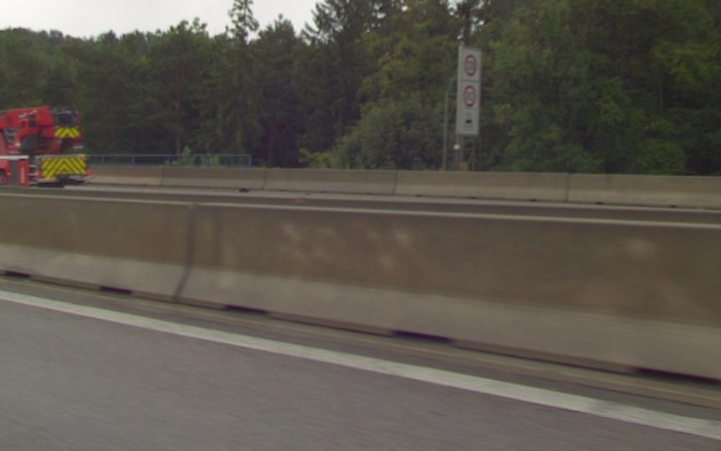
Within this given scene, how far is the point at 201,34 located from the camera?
250ft

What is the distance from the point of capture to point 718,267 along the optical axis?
232 inches

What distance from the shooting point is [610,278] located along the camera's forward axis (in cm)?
631

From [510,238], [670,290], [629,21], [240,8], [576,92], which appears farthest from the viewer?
[240,8]

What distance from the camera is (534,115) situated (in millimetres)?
51645

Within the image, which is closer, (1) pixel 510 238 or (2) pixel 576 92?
(1) pixel 510 238

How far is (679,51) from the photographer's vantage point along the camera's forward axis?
5607 cm

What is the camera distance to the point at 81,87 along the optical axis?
2852 inches

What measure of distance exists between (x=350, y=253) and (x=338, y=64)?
71136mm

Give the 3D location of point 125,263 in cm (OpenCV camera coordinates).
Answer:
(-261, 41, 961)

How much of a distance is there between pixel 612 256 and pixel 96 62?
228 ft

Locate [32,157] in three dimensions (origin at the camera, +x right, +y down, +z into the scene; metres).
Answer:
(-13.22, -2.63, 34.35)

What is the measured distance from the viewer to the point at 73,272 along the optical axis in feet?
33.0

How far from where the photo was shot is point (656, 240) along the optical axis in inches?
243

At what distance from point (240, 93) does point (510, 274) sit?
63.8 meters

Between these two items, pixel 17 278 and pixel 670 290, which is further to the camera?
pixel 17 278

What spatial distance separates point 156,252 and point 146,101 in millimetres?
62973

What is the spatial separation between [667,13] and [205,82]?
122ft

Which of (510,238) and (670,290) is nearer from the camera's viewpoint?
(670,290)

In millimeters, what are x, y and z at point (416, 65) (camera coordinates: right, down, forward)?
(3997, -11265, 62907)

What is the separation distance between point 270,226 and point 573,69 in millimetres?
49791

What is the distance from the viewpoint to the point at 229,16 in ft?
221

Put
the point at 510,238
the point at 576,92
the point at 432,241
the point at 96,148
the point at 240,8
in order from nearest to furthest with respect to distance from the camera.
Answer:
the point at 510,238
the point at 432,241
the point at 96,148
the point at 576,92
the point at 240,8
